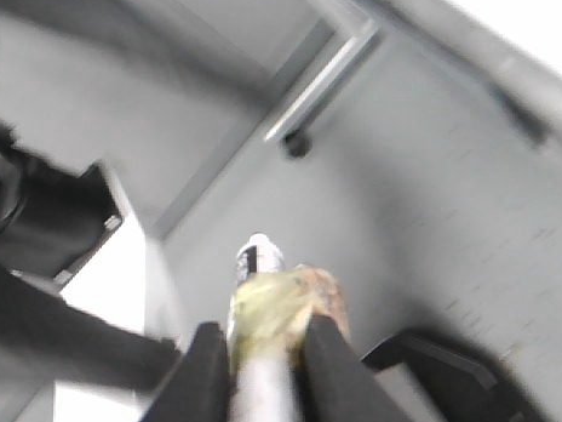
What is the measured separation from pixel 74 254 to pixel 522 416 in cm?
73.2

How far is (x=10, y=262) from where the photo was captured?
1.546ft

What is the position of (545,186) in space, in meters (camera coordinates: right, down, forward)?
(0.449, -0.042, 1.029)

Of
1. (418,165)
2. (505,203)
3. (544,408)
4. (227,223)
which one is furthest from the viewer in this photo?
(227,223)

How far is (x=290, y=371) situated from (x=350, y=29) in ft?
3.918

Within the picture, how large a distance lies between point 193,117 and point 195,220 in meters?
0.295

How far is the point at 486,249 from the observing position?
1056mm

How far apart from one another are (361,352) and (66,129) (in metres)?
0.720

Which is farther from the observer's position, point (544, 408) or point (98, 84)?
point (98, 84)

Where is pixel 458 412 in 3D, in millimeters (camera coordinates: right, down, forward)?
(279, 318, 955)

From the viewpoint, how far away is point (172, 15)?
1.070 meters

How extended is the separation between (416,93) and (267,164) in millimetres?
376

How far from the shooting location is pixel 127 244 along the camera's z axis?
1.637 ft

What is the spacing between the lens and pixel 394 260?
1151 millimetres

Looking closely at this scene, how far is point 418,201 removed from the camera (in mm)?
1156

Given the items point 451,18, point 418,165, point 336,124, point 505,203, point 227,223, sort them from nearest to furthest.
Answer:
point 451,18 → point 505,203 → point 418,165 → point 336,124 → point 227,223

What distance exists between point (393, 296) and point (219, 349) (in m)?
1.066

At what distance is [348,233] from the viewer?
1.225 meters

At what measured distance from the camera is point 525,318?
99.1 cm

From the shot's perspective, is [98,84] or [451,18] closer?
[451,18]

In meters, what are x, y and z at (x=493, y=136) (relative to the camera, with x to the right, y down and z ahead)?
(0.389, -0.137, 1.104)

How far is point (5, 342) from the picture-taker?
0.537 feet

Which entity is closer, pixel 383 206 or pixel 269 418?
pixel 269 418
